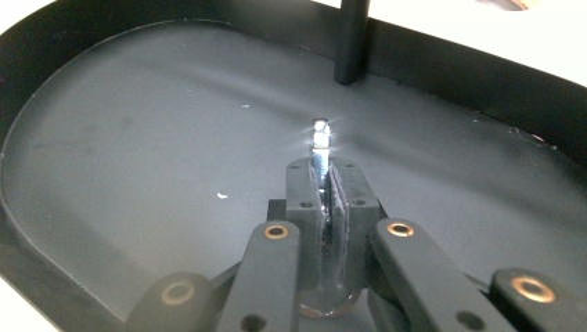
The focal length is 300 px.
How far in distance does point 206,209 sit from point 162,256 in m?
0.024

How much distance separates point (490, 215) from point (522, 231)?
0.039ft

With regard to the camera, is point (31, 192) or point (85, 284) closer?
point (85, 284)

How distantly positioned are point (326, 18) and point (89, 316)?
0.506 feet

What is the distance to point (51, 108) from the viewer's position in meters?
0.158

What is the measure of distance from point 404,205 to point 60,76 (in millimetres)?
195

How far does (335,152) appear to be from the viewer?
0.134 m

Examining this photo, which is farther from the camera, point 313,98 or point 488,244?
point 313,98

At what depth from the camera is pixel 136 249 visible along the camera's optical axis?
0.118 metres

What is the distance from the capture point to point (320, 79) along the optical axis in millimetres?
155

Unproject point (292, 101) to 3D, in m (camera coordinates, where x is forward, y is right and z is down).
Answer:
(0.150, 0.000, -0.032)

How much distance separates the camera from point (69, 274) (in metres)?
0.115

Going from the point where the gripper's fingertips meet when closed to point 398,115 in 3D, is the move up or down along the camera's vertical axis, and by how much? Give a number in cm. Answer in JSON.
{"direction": "up", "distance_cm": 3.0}

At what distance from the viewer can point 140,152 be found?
14.0 centimetres

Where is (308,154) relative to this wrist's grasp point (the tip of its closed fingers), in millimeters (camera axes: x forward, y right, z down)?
(21, -2, -12)

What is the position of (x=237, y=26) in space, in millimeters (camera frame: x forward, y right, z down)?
(179, -33, -83)

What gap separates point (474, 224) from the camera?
0.115 metres

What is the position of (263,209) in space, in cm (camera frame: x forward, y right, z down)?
(12.3, -1.2, 1.8)

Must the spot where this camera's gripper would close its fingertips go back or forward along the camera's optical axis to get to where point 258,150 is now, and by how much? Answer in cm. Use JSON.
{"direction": "forward", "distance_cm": 2.5}

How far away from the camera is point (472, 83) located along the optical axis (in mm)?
131

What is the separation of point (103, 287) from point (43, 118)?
0.101 metres

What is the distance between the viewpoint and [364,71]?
0.511ft

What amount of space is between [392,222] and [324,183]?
2.9 cm

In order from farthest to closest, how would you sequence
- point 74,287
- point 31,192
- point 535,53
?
1. point 535,53
2. point 31,192
3. point 74,287

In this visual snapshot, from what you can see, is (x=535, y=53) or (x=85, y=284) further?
(x=535, y=53)

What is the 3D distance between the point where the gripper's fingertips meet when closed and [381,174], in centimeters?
3.3

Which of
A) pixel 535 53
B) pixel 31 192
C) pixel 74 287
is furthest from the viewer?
pixel 535 53
